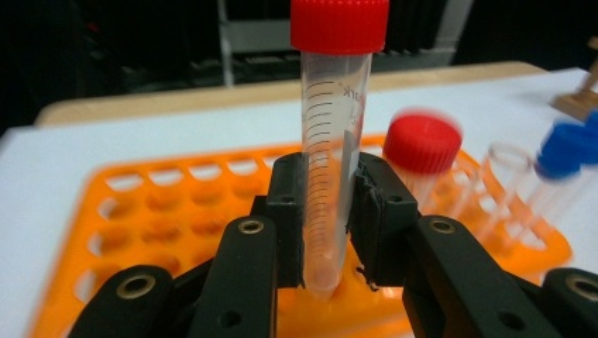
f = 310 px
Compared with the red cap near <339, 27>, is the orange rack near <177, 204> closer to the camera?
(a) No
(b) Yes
a
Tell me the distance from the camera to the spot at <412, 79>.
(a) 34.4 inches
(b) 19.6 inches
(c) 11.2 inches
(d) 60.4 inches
b
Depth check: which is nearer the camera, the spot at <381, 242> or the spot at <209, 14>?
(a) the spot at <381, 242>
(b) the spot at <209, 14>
a
